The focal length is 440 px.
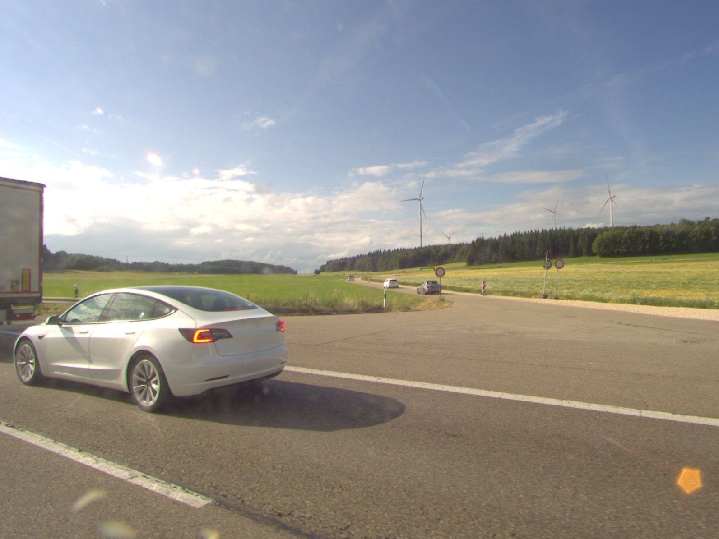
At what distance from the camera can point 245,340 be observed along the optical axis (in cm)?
549

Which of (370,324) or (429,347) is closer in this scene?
(429,347)

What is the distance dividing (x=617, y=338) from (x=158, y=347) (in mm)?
11185

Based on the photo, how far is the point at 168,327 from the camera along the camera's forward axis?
17.1 ft

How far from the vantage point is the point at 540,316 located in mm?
18696

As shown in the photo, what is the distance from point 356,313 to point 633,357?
47.2 ft

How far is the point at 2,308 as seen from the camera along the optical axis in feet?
38.4

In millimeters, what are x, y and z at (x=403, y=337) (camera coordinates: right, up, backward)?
(1228, -1791, -12159)

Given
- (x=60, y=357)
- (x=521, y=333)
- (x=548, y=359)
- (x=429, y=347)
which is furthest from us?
(x=521, y=333)

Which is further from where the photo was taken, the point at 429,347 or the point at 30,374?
the point at 429,347

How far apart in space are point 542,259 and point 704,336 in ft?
73.5

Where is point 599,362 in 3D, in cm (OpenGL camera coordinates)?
(448, -167, -814)

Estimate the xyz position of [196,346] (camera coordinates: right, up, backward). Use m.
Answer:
(-1.83, -0.83, -5.01)

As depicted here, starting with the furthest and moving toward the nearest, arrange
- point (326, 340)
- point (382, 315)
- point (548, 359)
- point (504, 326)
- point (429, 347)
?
point (382, 315), point (504, 326), point (326, 340), point (429, 347), point (548, 359)

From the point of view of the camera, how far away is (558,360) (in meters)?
8.25

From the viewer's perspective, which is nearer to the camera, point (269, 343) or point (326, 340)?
point (269, 343)

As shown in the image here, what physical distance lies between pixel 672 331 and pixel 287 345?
1231cm

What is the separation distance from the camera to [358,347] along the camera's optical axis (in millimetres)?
10184

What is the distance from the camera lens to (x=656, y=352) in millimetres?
9198

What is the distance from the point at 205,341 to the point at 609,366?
682 cm

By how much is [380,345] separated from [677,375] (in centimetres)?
586

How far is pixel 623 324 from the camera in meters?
14.9

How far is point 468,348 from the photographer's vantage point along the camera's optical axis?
32.8 ft
